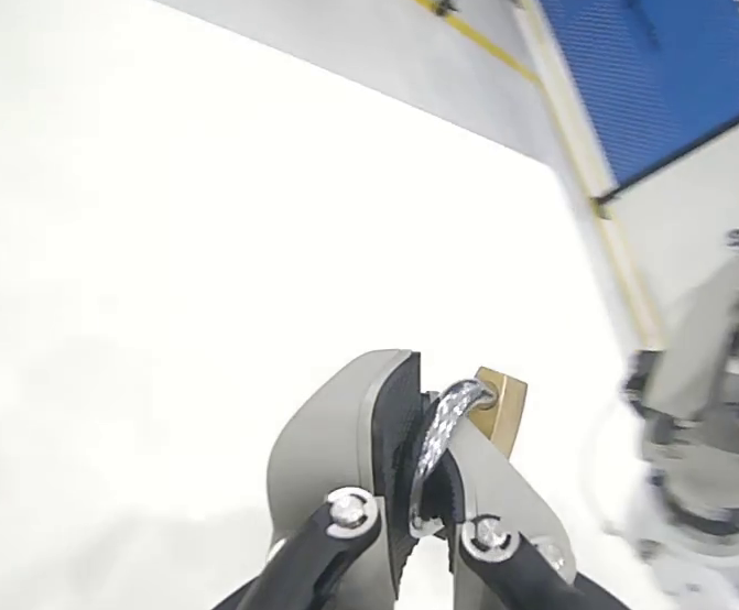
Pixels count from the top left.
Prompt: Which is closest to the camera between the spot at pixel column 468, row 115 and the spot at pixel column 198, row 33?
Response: the spot at pixel column 198, row 33

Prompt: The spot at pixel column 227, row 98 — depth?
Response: roughly 0.36 m

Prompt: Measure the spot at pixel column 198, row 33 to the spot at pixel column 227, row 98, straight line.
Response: roughly 0.04 m

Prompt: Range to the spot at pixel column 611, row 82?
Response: roughly 3.15 m

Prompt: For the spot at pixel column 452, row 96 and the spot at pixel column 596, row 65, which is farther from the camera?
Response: the spot at pixel column 596, row 65

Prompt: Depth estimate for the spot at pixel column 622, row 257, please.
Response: roughly 3.11 m

